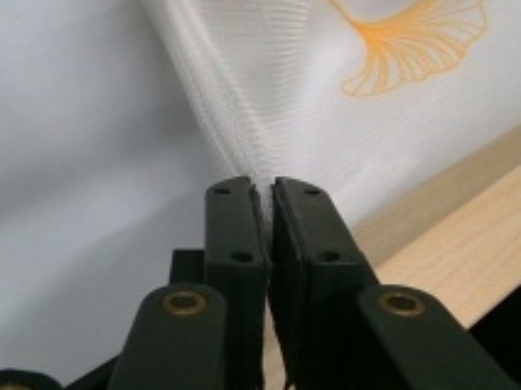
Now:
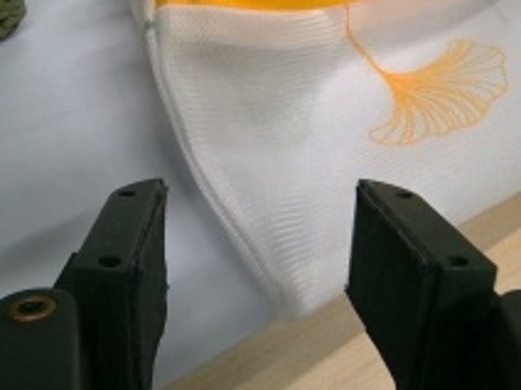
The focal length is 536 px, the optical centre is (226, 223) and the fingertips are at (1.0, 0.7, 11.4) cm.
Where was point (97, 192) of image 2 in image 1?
[44, 153]
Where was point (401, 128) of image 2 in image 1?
[375, 77]
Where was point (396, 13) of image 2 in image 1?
out of view
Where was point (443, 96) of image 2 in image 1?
[419, 41]
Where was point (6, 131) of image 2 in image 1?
out of view
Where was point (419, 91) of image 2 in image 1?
[393, 38]
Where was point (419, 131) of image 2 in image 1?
[393, 79]
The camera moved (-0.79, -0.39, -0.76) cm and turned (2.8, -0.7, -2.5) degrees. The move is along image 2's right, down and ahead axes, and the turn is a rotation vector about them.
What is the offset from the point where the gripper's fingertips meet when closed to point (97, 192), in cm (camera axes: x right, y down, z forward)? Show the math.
Same point in image 1: (44, 153)
Lens distortion: small
Without the rotation = (44, 153) rotated by (-2.8, 0.7, 2.5) degrees = (55, 172)
Parallax in x = 55 - 97 = -42 px
Pixels from centre = 55 - 226 = -171 px
Depth = (focal length × move right - pixels from centre × move ahead) / parallax = (536 × (-0.79) - (-171) × (-0.76)) / (-42) = (-423.44 - 129.96) / (-42) = -553.4 / (-42) = 13.2 cm
Right of the camera = (x - centre x) × depth / focal length = (97 - 226) × 13.2 / 536 = -3.2 cm
Down from the camera = (y - centre y) × depth / focal length = (192 - 223) × 13.2 / 536 = -0.8 cm
From the fingertips = (right, down, depth) - fingertips = (-3.2, -0.8, 13.2) - (1.0, 0.7, 11.4) = (-4.2, -1.5, 1.8) cm
Would closing now pinch that exact spot? no
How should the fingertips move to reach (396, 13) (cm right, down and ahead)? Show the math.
Same point in image 1: out of view, so can't triangulate
Depth by eye ≈ 17.6 cm
Right of the camera ≈ 5.7 cm
Down from the camera ≈ -7.0 cm
From the fingertips = (right, down, depth) - fingertips = (5.7, -7.0, 17.6) - (1.0, 0.7, 11.4) = (4.7, -7.7, 6.2) cm
Would closing now pinch that exact spot? no
